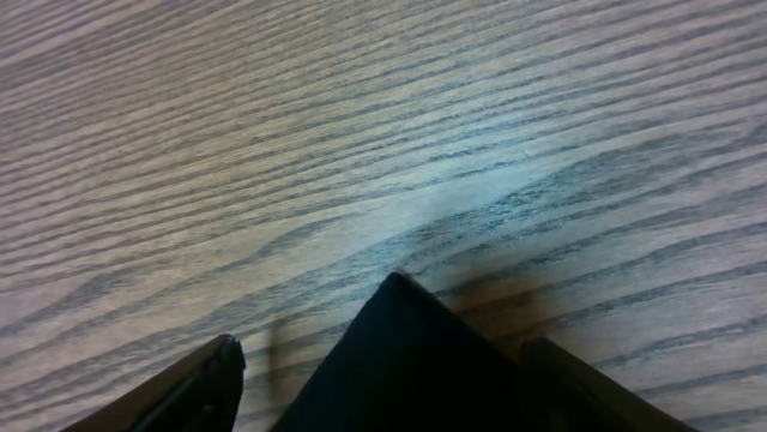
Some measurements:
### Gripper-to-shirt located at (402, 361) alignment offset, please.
Translate 0.6 centimetres to the right and 0.6 centimetres down.

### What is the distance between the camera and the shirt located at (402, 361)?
About 10.1 centimetres.

